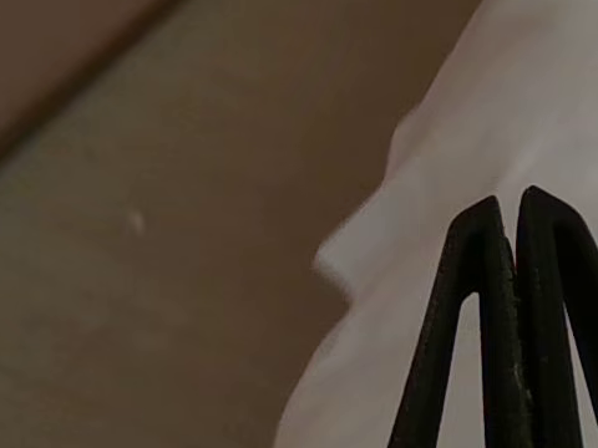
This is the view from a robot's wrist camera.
| pixel (34,441) camera depth (centimetres) | 89.7 |
| pixel (287,298) depth estimate (centimetres) | 99.9 |
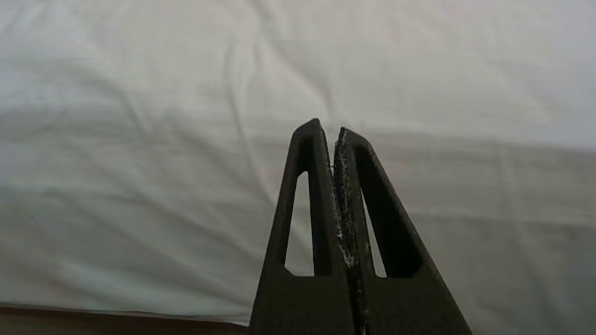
| the bare sheet at (375,37) camera depth (centimetres) | 32.7 |
| pixel (193,155) depth estimate (centimetres) | 31.2 |
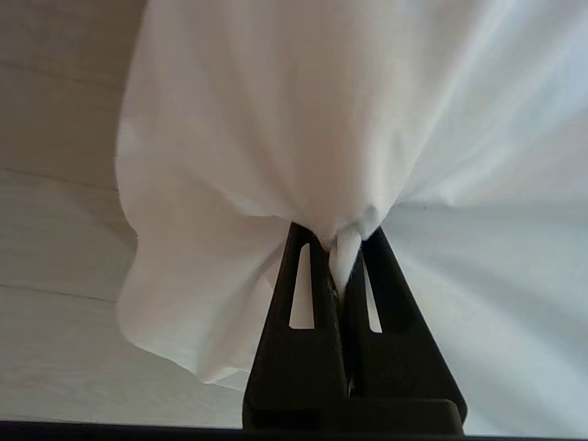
| pixel (78,129) camera depth (centimetres) | 73.5 |
| pixel (29,165) depth estimate (centimetres) | 71.0 |
